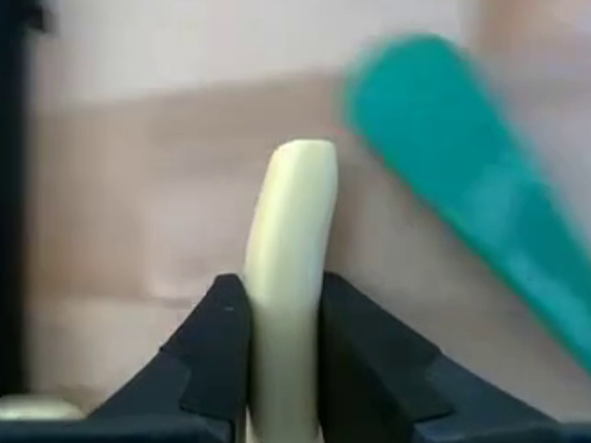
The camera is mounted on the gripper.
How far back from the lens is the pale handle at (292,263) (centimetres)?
around 9.7 centimetres

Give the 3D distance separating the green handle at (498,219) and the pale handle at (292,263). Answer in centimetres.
around 3.4 centimetres

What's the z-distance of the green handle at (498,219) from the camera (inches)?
around 4.0 inches

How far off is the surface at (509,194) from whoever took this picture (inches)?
around 4.0 inches

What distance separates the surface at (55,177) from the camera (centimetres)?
around 12.6 centimetres

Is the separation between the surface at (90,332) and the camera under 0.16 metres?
yep

